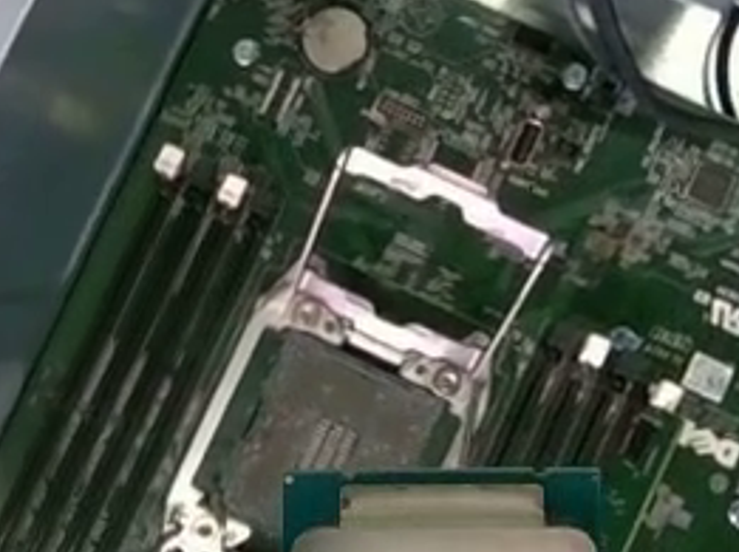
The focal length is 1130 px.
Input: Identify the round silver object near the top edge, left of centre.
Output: a coin cell battery
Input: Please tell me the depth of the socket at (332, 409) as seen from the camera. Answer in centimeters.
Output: 34.0 cm
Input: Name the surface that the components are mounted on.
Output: a green circuit board
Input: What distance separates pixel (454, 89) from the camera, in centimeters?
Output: 34.1 cm
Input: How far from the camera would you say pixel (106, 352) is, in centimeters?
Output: 34.1 cm
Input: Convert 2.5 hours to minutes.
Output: 2.5 hours is 150 minutes.
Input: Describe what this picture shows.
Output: A green computer motherboard is seen at an angle, with an open processor socket, memory slots on both sides, and a processor-like chip at the bottom edge.
